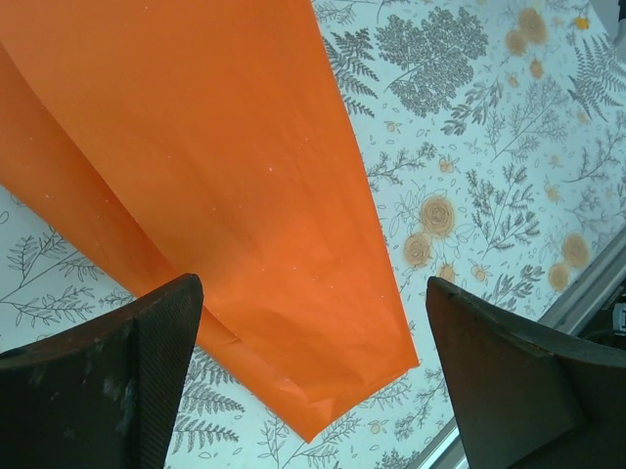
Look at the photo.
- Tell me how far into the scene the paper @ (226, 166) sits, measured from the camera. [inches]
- roughly 9.8 inches
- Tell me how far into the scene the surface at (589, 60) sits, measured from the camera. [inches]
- roughly 18.5 inches
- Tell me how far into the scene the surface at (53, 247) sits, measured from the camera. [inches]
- roughly 9.8 inches
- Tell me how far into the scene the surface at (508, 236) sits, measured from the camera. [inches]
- roughly 15.1 inches
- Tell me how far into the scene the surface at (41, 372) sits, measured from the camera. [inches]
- roughly 2.5 inches
